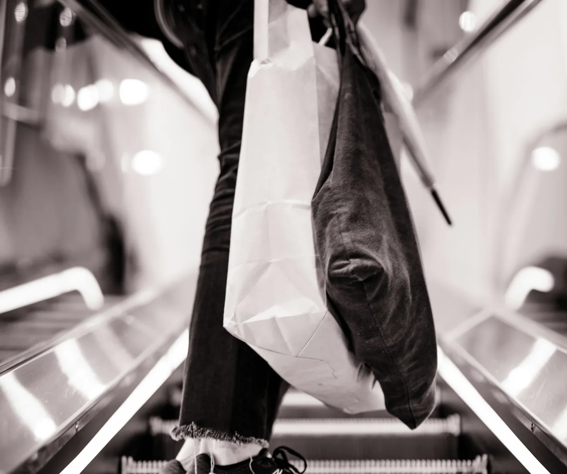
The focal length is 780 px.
What depth would a depth sensor at the camera report for the escalator step @ (346, 438)? Round it. Say it as you would aloud. -> Two hundred thirty centimetres
What does the escalator step @ (346, 438) measure lengthwise? Round it. Say it as you would aloud. -> Ninety centimetres
